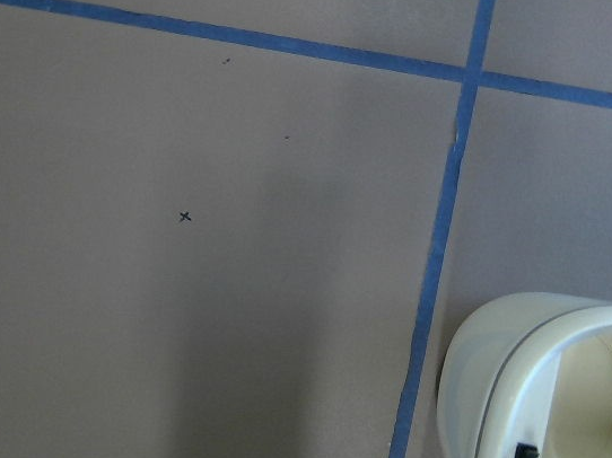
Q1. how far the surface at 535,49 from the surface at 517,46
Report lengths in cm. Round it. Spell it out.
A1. One centimetre

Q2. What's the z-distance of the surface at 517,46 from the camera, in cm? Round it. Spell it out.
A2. Thirty-three centimetres

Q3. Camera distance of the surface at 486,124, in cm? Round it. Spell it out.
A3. Thirty-three centimetres

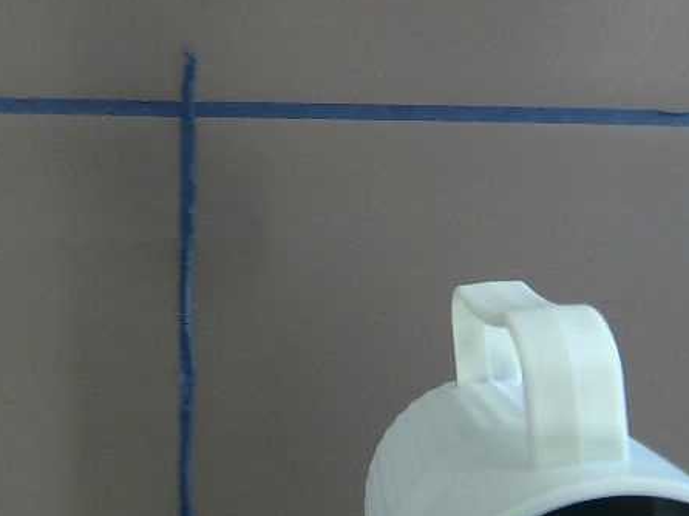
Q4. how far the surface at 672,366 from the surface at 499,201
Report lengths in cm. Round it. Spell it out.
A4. Fifteen centimetres

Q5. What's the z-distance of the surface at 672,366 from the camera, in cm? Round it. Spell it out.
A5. Forty-five centimetres

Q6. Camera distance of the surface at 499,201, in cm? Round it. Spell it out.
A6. Forty-five centimetres

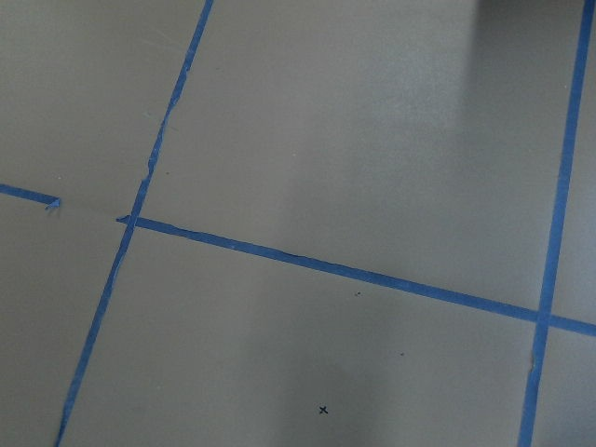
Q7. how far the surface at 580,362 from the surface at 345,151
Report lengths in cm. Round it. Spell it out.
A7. Twenty-eight centimetres

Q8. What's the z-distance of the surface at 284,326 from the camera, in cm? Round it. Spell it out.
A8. Forty centimetres

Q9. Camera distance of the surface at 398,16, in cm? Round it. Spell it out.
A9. Forty-six centimetres

